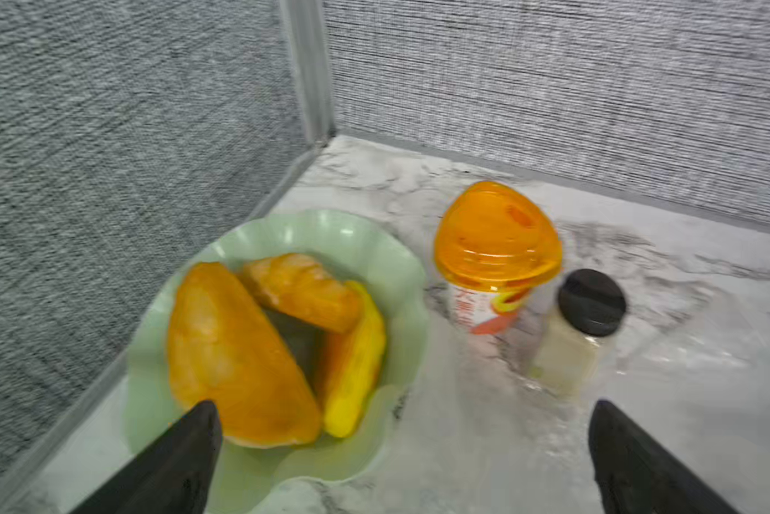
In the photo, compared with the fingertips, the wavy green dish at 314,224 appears higher.
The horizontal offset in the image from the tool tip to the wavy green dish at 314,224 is 7.8 cm to the left.
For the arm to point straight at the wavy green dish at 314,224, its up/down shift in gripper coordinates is 9.1 cm down.
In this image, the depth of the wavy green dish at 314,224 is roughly 36.1 cm.
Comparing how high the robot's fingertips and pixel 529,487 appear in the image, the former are higher.
